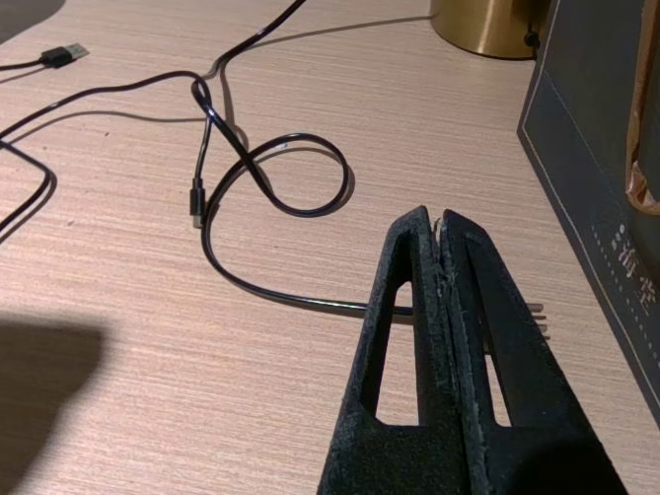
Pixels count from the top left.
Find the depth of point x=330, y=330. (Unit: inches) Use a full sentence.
The depth of point x=330, y=330 is 13.4 in.
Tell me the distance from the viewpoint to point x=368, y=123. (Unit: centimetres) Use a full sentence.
The distance from the camera to point x=368, y=123 is 46.1 cm.
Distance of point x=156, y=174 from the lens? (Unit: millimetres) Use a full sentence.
The z-distance from the camera to point x=156, y=174 is 424 mm.
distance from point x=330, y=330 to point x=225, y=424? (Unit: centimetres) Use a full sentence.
The straight-line distance between point x=330, y=330 and point x=225, y=424 is 7.2 cm.
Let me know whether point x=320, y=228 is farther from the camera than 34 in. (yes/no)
No
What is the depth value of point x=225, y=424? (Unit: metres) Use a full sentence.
Seen from the camera, point x=225, y=424 lies at a depth of 0.305 m.
